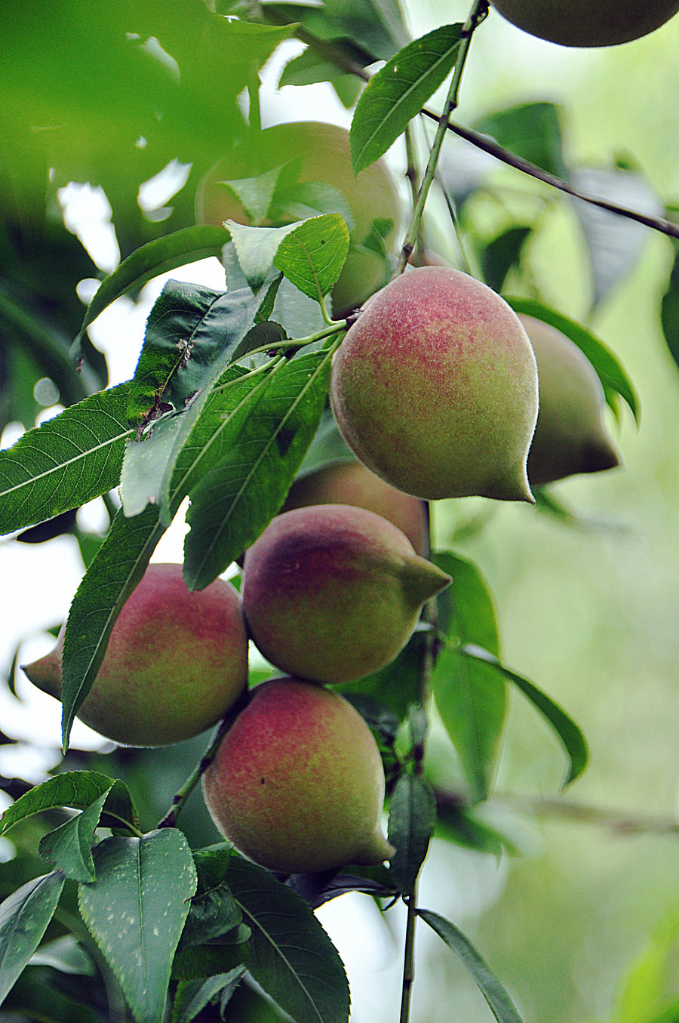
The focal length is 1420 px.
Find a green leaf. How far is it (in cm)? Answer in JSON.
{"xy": [102, 605], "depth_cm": 36.5}
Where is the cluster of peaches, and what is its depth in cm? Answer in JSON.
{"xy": [348, 565], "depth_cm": 41.0}
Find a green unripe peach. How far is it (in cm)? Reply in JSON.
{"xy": [439, 389], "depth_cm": 34.4}
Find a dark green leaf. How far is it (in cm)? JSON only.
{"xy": [468, 679], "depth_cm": 52.2}
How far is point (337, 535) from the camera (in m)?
0.414
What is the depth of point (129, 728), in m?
0.405
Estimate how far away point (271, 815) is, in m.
0.391
